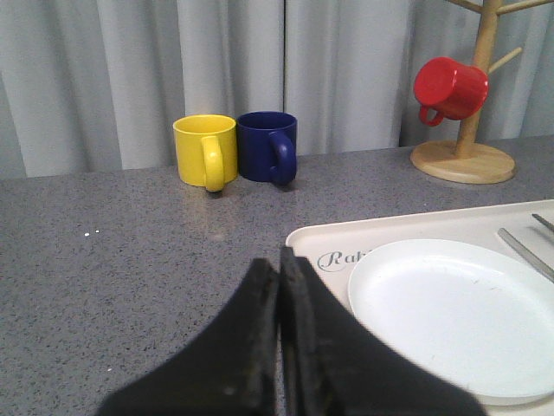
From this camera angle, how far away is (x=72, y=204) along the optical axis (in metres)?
0.560

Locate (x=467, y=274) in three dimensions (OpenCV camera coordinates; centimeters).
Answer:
(18.3, 8.3, 41.4)

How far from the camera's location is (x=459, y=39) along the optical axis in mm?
668

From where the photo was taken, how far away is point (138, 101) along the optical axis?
0.621 meters

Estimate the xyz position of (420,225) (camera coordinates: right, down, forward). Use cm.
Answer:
(16.7, 4.3, 49.9)

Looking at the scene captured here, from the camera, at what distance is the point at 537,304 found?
14.66 inches

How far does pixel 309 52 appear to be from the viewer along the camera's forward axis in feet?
2.071

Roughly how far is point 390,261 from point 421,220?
0.331 feet

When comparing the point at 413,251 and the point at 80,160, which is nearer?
the point at 413,251

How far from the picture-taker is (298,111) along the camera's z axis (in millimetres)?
663

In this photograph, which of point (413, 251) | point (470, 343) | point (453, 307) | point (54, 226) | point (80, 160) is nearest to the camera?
point (470, 343)

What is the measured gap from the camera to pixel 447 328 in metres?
0.355

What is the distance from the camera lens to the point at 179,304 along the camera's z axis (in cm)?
38.6

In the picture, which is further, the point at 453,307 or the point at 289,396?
the point at 453,307

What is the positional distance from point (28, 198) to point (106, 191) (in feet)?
0.322

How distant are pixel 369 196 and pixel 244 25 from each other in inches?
11.86

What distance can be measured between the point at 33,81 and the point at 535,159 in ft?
2.472

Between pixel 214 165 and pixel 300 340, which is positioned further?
pixel 214 165

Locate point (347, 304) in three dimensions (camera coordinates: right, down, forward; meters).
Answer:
(0.063, 0.104, 0.383)

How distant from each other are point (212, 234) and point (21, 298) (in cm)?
19.4

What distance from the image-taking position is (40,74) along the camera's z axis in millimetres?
584

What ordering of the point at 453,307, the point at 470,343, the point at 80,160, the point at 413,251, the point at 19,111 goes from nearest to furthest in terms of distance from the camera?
1. the point at 470,343
2. the point at 453,307
3. the point at 413,251
4. the point at 19,111
5. the point at 80,160

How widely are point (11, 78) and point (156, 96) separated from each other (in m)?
0.186
